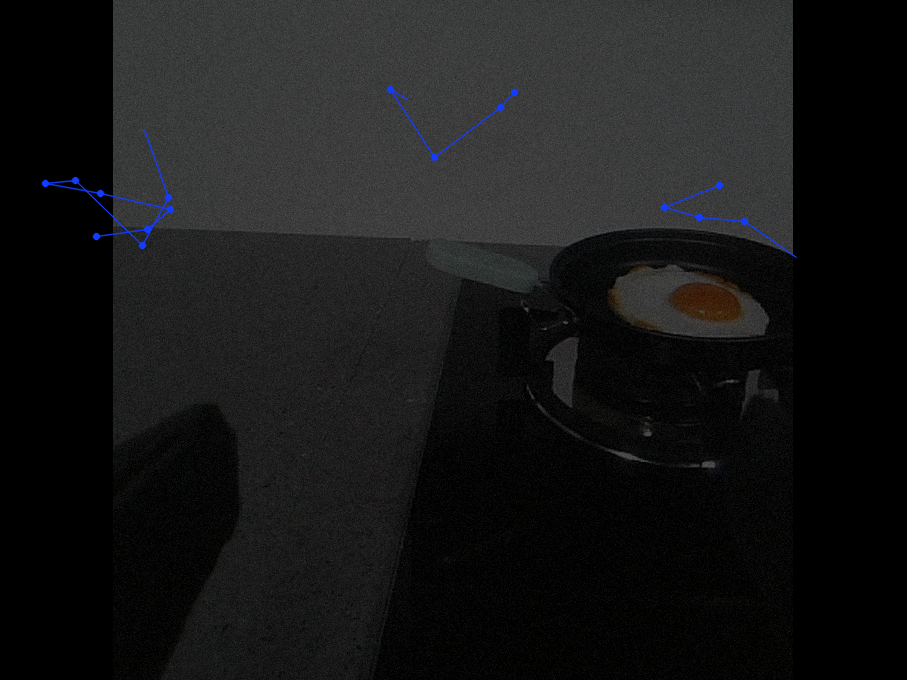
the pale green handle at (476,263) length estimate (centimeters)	6.5
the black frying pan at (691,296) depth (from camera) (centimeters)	42.5
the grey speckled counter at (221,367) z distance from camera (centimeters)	48.8
